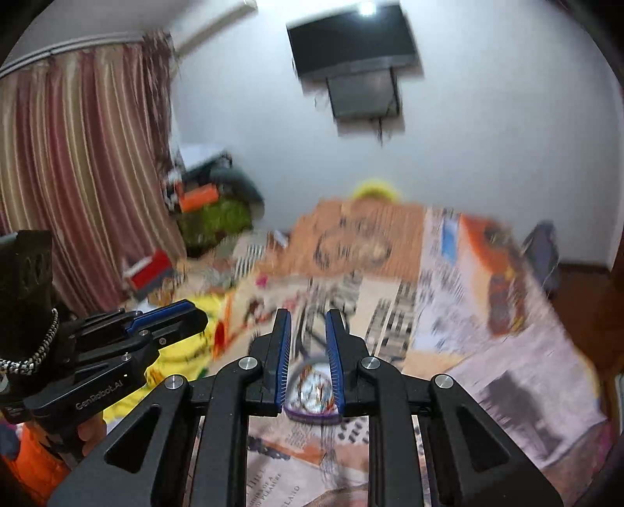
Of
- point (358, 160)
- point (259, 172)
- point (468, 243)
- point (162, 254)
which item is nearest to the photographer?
point (468, 243)

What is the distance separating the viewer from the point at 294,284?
0.63 m

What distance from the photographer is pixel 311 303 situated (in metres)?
0.46

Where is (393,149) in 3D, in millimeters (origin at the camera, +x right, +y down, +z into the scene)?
(537, -655, 1272)

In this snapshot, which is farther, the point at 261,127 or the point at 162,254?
the point at 261,127

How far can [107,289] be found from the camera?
1.31 metres

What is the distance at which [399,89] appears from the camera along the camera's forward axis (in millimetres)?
1060

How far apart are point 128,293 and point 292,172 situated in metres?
1.52

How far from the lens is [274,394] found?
0.221ft

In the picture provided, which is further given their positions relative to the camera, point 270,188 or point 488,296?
point 270,188

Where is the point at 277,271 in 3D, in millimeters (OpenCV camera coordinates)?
(-79, 38, 700)

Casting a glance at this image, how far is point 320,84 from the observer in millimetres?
1235

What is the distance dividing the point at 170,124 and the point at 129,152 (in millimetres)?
610

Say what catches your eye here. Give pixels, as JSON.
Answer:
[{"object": "similar clear purple-edged packet", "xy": [312, 390]}, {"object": "striped curtain", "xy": [78, 156]}]

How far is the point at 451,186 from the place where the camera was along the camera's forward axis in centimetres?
121.6

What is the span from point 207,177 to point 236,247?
69.6 cm

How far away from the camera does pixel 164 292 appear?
90.4 centimetres

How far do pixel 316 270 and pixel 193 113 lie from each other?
1.99 metres
